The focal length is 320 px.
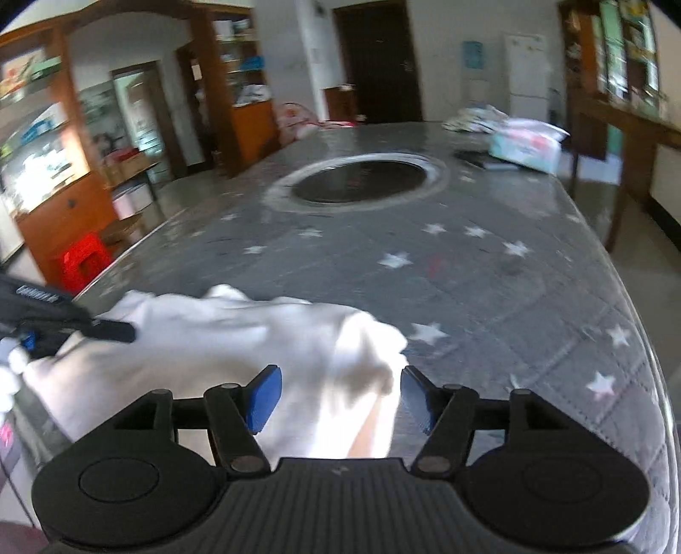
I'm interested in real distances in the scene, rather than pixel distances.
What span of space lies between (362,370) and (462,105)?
14.590 feet

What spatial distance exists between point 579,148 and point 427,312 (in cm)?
231.3

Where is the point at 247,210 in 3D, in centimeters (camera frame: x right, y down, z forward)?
(-14.9, -13.6, 48.2)

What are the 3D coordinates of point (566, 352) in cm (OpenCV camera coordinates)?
(15.7, 4.0, 17.5)

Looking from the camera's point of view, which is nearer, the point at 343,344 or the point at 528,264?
the point at 343,344

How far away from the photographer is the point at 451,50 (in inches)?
118.67

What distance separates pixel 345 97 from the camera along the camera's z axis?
353.9 cm

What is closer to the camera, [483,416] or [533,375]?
[483,416]

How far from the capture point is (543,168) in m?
0.424

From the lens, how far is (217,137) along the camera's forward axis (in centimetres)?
307.6

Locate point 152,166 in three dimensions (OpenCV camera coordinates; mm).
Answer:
(-2452, -1672, 3349)

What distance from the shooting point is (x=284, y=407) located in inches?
6.20

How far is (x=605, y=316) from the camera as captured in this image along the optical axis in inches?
7.41

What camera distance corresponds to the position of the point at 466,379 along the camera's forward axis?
7.09 inches

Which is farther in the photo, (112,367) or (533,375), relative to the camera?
(112,367)

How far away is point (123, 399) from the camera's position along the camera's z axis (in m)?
0.162

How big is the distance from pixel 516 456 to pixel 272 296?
252 millimetres

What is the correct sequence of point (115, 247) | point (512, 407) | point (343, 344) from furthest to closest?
point (115, 247) → point (343, 344) → point (512, 407)

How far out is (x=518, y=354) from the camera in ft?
0.605

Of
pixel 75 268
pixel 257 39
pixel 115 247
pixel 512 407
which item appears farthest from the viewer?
pixel 257 39

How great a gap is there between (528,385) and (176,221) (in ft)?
1.941

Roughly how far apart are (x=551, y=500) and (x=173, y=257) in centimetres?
45.7

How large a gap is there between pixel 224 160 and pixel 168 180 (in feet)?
4.860
